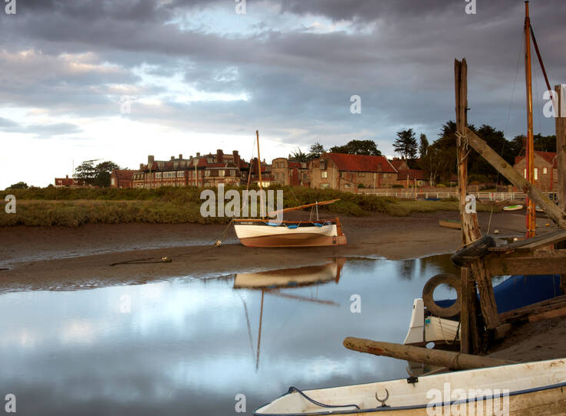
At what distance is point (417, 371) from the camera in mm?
12111

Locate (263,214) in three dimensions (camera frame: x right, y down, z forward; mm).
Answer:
(-1310, 429, 38384)

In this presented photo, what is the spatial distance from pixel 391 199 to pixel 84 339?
5316cm

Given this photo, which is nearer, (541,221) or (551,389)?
(551,389)

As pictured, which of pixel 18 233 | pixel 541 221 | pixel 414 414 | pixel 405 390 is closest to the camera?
pixel 414 414

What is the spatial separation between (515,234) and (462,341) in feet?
129

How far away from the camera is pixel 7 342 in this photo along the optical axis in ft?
47.7

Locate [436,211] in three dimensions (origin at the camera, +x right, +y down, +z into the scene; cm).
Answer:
(1567, 48, 6190)

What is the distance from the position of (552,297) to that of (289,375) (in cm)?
748

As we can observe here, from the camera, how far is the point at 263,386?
11.6m

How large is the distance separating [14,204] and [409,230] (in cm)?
3054

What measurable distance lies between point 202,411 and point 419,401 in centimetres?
444

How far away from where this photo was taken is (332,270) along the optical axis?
2978 cm

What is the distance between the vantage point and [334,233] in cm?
3855

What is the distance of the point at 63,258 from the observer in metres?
29.5

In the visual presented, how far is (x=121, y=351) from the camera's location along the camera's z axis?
46.3 feet

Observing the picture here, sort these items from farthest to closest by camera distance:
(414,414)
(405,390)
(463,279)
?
(463,279)
(405,390)
(414,414)

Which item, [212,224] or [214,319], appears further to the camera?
[212,224]

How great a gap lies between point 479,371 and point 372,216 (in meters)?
48.5

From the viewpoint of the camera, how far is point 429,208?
206 ft

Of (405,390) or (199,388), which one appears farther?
(199,388)

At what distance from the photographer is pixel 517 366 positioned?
7.12 meters

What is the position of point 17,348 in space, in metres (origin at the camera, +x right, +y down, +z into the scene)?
(-6.56, 3.48, 13.98)
